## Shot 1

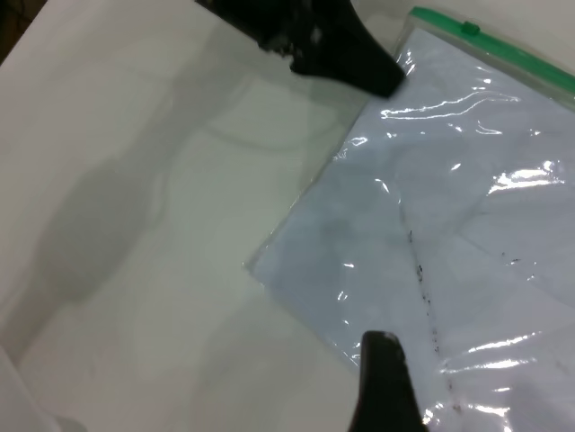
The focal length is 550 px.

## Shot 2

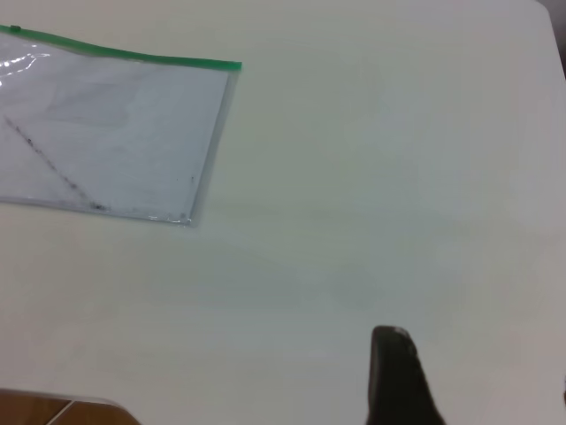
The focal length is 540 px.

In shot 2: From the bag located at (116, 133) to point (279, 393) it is 33.6 centimeters.
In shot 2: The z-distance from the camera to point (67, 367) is 47.7 centimeters.
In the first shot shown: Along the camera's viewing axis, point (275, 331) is 39.5 centimeters out.
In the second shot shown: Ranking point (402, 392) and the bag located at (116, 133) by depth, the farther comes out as the bag located at (116, 133).
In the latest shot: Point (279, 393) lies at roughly 46.5 centimeters from the camera.
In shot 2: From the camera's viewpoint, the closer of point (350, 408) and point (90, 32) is point (350, 408).
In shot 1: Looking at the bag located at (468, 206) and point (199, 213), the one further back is point (199, 213).
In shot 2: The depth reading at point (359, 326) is 49.3 centimeters.
